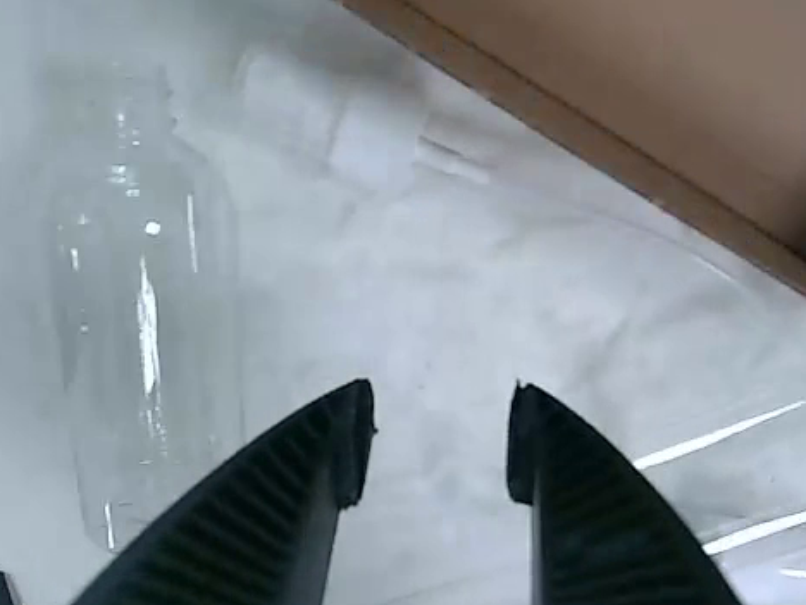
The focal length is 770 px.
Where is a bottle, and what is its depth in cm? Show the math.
Pixel: (142, 216)
Edge pixels: (54, 311), (235, 300)
Size in the image = sqrt((235 - 54)^2 + (311 - 300)^2) = 181 px
Physical size: about 4.8 cm
Depth = focal length * physical size / size in the image = 770 * 4.8 / 181 = 20.4 cm
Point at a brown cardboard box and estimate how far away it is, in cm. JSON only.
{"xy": [756, 69], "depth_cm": 17.9}
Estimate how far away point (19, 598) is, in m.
0.243
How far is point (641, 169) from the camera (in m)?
0.165
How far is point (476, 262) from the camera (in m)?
0.198
